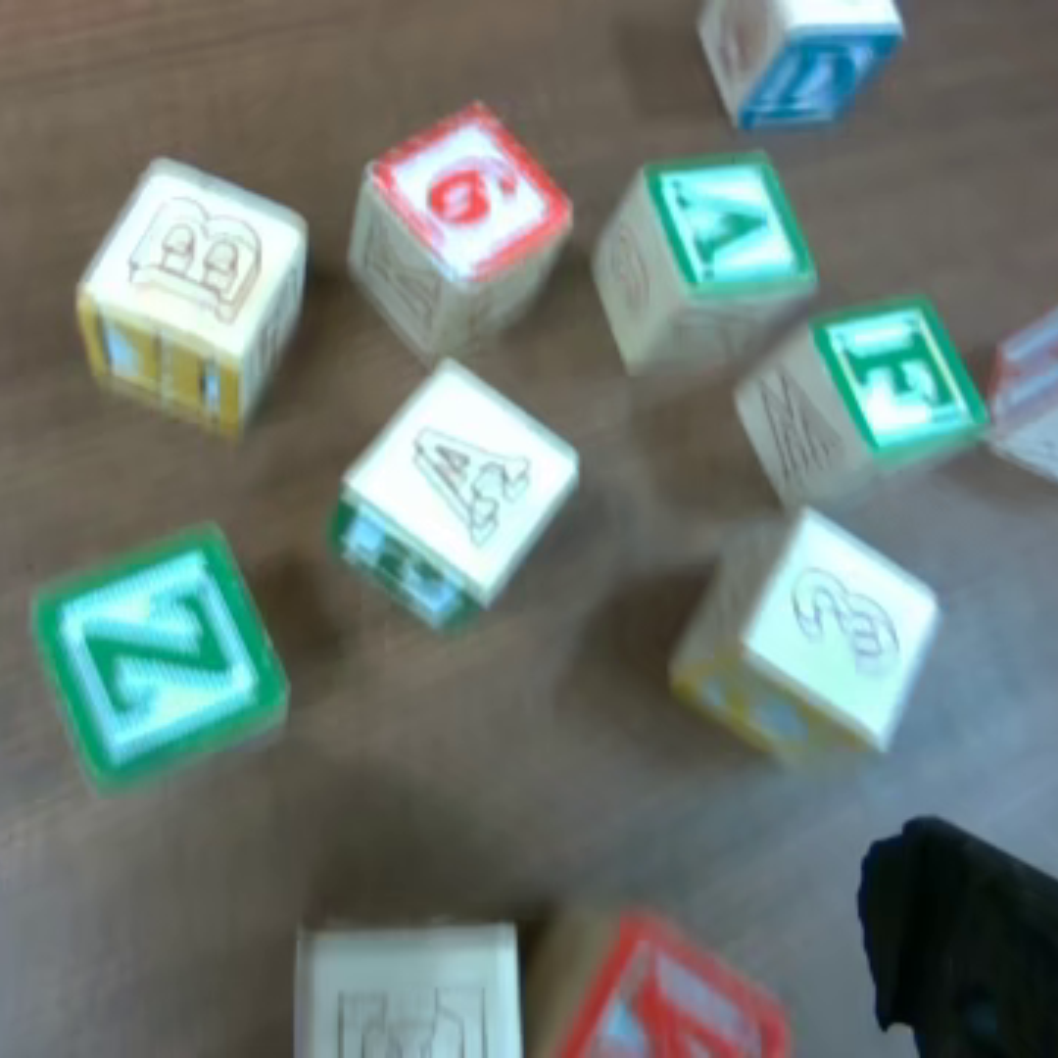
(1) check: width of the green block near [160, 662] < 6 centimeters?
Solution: yes
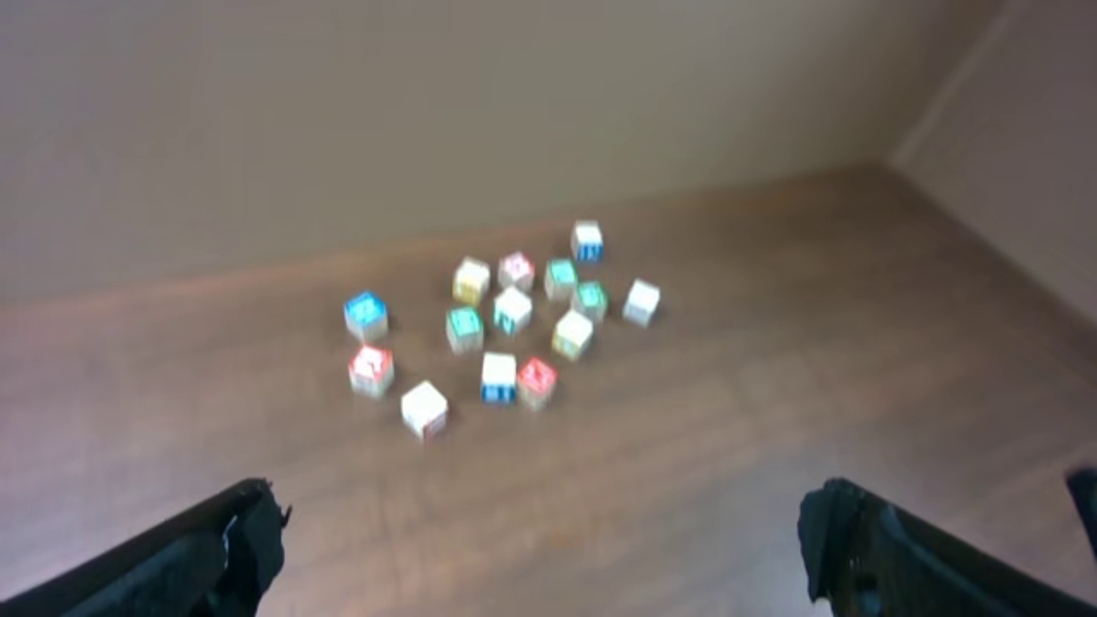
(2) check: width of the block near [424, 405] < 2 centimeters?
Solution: no
